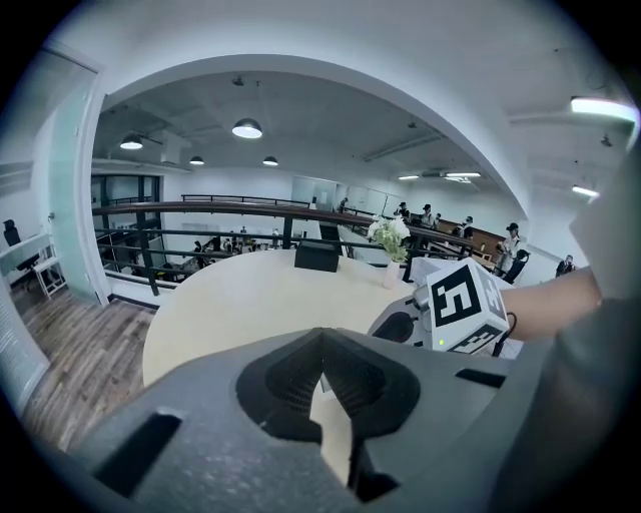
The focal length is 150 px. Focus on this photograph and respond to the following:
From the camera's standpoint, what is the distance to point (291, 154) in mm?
4151

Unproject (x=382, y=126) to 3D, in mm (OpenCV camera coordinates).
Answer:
(1373, -2814, 2592)

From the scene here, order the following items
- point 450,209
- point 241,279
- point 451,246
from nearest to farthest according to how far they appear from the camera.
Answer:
point 241,279 < point 451,246 < point 450,209

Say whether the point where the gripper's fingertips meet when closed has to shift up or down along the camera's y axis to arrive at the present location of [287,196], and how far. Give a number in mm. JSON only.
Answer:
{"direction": "up", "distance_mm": 1997}

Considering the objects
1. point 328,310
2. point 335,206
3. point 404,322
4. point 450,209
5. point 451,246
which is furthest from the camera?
point 335,206

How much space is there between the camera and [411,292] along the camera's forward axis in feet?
1.909

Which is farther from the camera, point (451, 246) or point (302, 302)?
point (451, 246)

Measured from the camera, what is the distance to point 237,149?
12.144 feet

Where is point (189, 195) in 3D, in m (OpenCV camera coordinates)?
(-4.174, -1.894, 3.800)

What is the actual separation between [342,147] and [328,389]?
17.556 ft

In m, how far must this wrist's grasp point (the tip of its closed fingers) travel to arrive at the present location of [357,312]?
0.377

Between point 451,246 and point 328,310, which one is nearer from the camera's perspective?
point 328,310

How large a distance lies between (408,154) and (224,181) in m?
5.567

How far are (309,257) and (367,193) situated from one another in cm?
533.5

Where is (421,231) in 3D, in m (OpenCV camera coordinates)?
(0.908, -0.203, 1.197)

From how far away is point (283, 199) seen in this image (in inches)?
190.25

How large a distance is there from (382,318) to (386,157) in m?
5.361

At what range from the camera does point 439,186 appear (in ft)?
12.833

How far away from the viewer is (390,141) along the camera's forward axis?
316.1 centimetres

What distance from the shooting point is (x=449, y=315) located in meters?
0.113

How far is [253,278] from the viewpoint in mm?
546

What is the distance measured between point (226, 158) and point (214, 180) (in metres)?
0.800

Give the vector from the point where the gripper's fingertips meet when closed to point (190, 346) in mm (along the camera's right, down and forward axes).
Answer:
(-294, 151, 134)

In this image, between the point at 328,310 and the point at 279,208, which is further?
the point at 279,208

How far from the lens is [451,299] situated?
0.387 ft

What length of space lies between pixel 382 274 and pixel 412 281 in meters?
0.632

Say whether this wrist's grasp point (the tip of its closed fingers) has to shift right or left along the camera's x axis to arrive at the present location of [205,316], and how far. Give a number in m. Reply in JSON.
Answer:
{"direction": "left", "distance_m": 0.313}
